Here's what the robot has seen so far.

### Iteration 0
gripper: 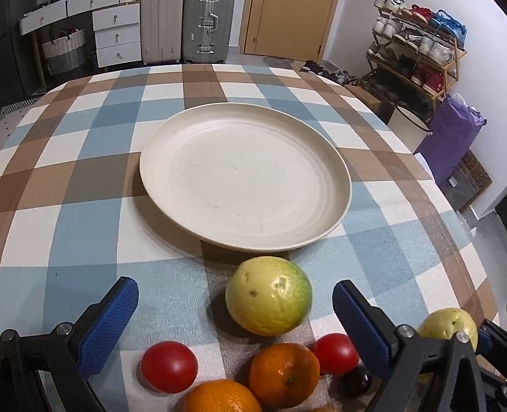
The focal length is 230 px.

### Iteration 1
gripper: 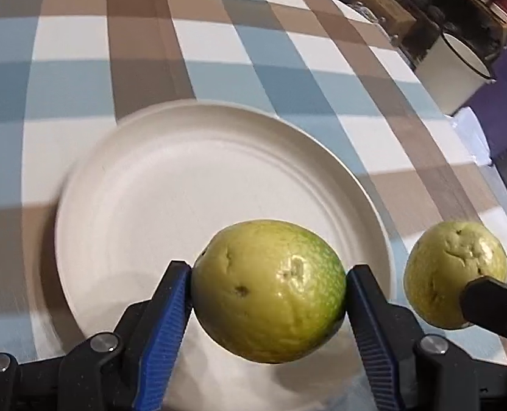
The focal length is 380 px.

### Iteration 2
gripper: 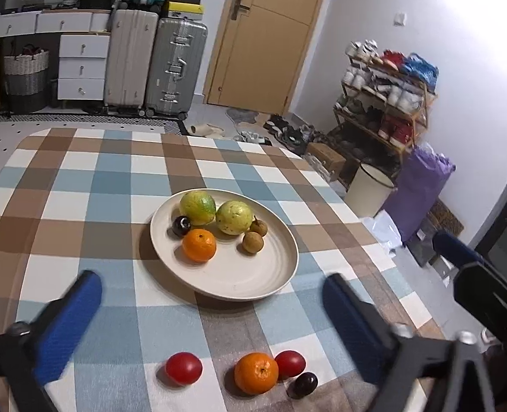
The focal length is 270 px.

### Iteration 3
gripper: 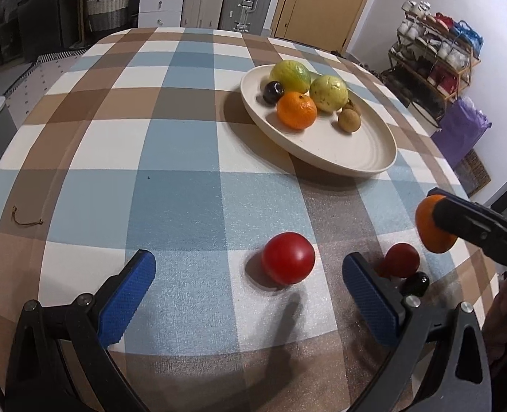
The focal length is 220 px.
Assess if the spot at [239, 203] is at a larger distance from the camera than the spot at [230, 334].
Yes.
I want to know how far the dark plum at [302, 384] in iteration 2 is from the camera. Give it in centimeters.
22.1 cm.
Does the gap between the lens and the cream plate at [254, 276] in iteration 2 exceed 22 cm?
Yes.
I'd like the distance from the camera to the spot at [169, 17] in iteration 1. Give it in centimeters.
33.6 cm.
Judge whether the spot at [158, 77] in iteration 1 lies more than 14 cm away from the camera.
Yes.
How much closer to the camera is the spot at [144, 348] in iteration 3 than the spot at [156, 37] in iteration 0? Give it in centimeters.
123.0 cm.
